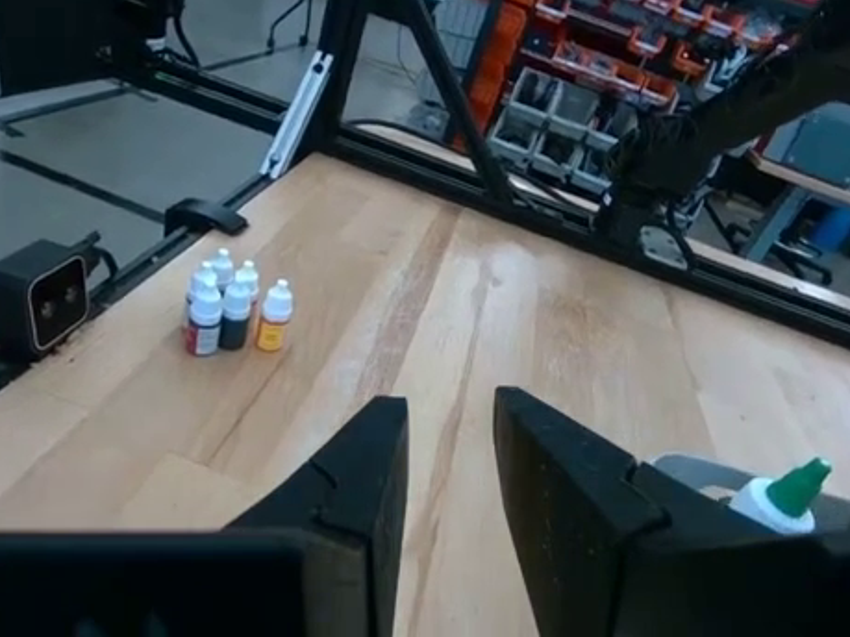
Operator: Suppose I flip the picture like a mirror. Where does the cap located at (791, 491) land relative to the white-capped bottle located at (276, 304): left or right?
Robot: left
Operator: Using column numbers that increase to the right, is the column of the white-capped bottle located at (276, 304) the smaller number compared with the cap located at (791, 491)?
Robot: yes
